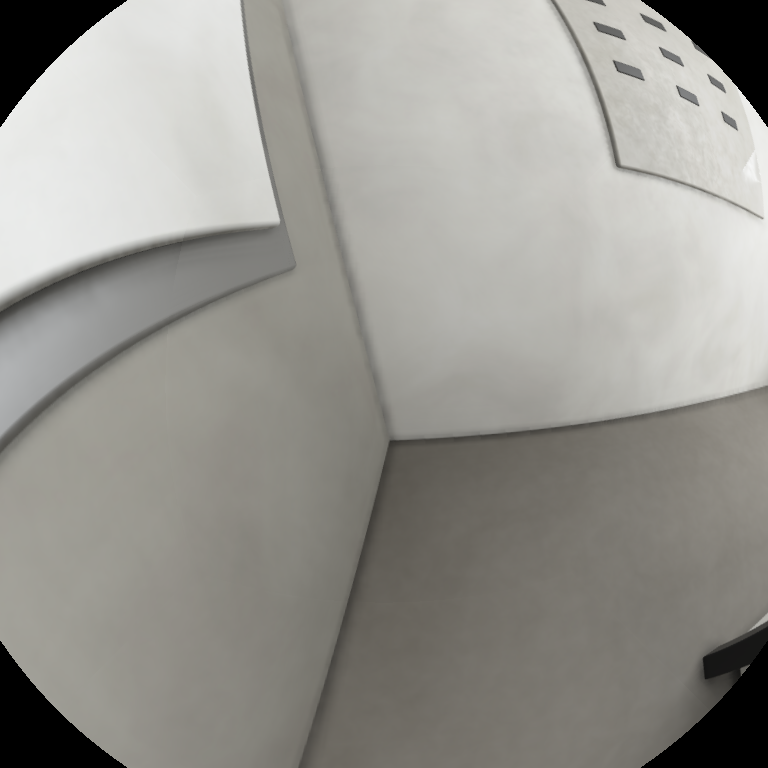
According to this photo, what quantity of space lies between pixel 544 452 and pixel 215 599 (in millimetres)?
966

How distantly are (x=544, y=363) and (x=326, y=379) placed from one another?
668mm

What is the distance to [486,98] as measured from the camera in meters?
0.42

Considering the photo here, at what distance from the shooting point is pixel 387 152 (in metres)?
0.56

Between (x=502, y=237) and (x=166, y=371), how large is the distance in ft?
2.54

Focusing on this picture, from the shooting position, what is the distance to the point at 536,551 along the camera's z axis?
0.55m

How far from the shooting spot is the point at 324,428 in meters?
0.57

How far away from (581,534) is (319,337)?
0.83 meters

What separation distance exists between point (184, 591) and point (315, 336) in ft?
1.65

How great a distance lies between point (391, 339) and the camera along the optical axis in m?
0.85

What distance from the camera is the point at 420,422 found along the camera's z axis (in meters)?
0.99

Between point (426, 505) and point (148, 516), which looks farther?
point (426, 505)

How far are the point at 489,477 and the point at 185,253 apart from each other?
0.92 m

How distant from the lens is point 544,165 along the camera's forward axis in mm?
490

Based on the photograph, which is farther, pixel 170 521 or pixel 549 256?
pixel 549 256

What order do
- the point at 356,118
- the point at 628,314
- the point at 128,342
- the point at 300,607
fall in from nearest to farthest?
the point at 128,342, the point at 300,607, the point at 356,118, the point at 628,314

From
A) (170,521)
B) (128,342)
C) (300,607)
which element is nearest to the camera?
(128,342)

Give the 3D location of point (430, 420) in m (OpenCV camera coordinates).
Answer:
(0.166, 0.131, 0.981)

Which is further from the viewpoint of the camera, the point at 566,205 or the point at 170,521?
the point at 566,205

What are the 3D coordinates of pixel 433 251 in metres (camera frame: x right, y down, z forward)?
(0.134, -0.359, 0.688)

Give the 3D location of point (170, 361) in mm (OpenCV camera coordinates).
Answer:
(-224, -24, 232)

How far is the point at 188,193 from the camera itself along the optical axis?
19.5 cm

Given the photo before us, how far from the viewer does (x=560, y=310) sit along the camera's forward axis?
692 mm
